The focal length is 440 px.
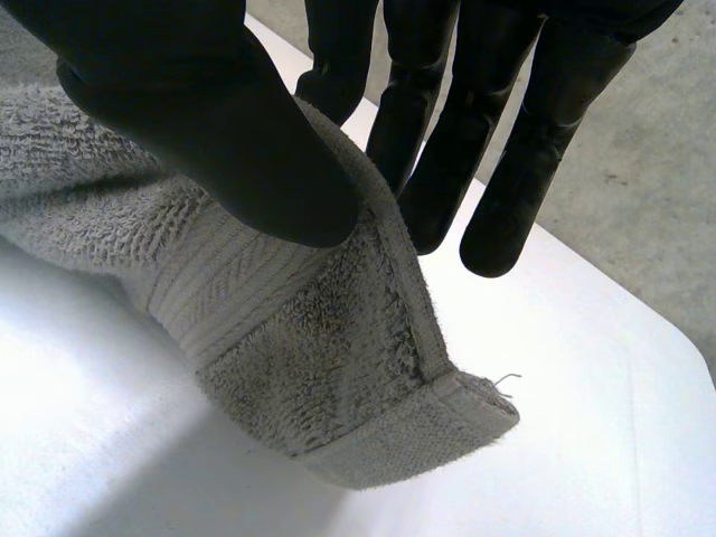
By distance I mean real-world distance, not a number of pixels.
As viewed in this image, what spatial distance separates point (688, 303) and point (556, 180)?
243mm

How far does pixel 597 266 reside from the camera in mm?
628

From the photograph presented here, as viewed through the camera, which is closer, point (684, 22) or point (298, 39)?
point (684, 22)

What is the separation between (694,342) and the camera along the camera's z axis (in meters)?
0.609

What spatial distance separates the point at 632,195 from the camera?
22.68 inches

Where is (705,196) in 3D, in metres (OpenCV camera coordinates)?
(0.435, -0.085, 0.540)

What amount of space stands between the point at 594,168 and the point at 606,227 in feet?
0.278

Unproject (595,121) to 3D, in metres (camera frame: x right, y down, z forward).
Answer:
(0.312, -0.185, 0.564)

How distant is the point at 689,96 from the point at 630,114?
60mm

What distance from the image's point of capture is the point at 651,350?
518 millimetres

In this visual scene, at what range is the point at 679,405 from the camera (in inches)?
18.39

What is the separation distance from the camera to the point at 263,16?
0.724 metres

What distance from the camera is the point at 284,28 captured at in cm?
71.5

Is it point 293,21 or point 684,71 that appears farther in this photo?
point 293,21

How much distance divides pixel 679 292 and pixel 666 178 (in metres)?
0.160

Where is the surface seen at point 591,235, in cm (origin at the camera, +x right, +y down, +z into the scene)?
(33.5, -4.2, 61.8)

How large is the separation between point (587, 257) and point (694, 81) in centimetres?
24.5

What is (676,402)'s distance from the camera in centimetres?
46.9

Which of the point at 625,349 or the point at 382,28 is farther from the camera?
the point at 382,28

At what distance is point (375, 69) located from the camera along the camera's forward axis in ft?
2.205

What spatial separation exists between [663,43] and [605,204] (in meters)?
0.197
